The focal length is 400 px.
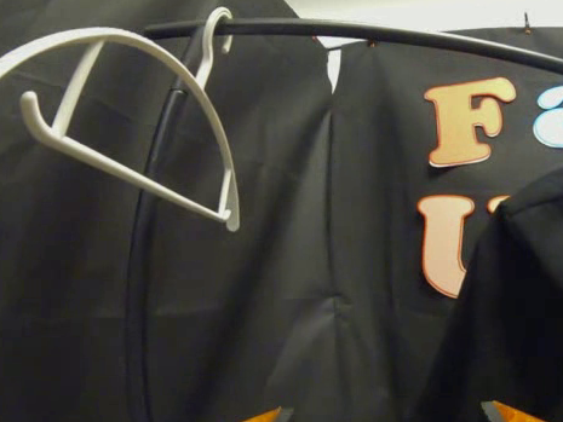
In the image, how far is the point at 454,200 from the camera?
996 mm

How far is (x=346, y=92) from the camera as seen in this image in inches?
50.94

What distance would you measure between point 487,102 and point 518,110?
0.339ft

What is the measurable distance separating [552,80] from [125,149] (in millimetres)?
1143

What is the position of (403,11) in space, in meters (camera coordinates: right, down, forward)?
(0.501, -1.086, 1.541)

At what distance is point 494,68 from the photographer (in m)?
1.015

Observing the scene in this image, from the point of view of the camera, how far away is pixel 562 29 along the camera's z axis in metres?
0.909

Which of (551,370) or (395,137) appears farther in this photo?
(395,137)

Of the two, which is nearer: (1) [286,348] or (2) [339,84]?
(1) [286,348]

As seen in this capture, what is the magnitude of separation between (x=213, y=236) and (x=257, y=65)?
517 mm

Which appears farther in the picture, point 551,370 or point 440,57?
point 440,57

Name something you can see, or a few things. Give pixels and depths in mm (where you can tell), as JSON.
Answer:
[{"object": "rail", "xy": [463, 46], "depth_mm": 308}, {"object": "empty hanger", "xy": [124, 122]}]

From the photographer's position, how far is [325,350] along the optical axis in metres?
1.052

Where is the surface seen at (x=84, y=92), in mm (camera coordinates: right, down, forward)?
(-345, -222, 562)

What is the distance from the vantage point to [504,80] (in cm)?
98.9

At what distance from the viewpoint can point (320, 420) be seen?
3.151ft

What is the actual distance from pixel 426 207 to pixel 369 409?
2.350 ft

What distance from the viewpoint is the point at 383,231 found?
1.140m
